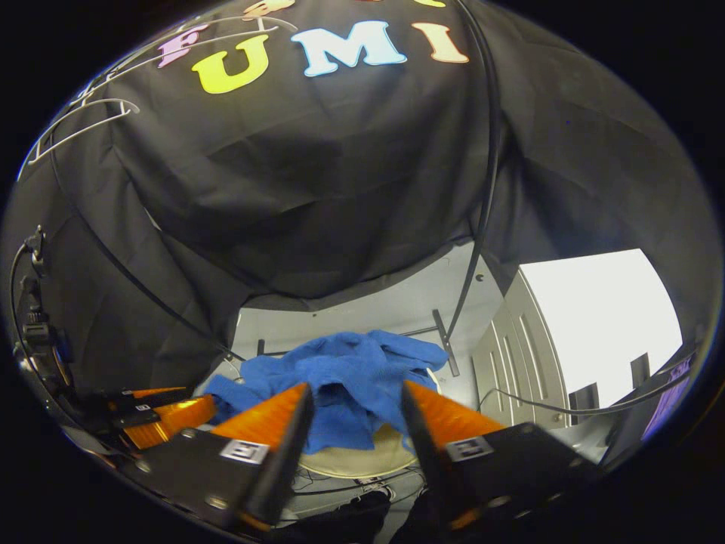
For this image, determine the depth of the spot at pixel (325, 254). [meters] 1.066 m.
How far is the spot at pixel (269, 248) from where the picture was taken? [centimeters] 97.1 cm.
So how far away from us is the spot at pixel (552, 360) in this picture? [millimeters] 284 mm.
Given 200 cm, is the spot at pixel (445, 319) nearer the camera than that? Yes.
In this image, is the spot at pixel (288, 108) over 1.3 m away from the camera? No.
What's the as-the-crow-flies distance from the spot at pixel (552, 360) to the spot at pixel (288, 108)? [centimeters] 94.8 cm.
